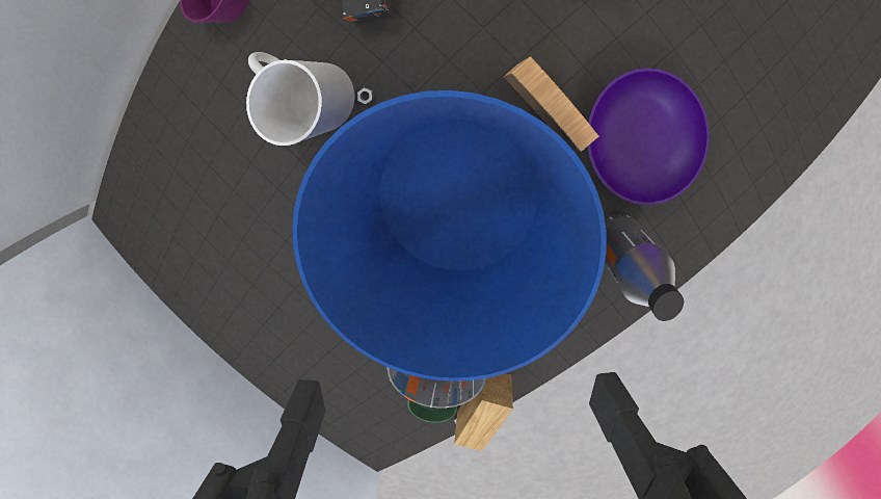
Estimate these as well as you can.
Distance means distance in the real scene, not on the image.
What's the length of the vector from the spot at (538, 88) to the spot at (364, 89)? ~0.205 meters
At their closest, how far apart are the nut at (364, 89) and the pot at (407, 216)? ~0.051 meters
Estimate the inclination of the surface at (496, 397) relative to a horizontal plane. ~89°
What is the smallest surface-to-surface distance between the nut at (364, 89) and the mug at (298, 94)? ~0.006 meters
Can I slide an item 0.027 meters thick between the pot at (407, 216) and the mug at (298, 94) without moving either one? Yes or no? yes
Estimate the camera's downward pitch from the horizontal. ~65°
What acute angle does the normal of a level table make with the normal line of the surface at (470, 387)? ~86°
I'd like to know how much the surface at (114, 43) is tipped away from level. ~90°
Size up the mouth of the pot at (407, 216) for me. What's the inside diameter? ~0.241 meters
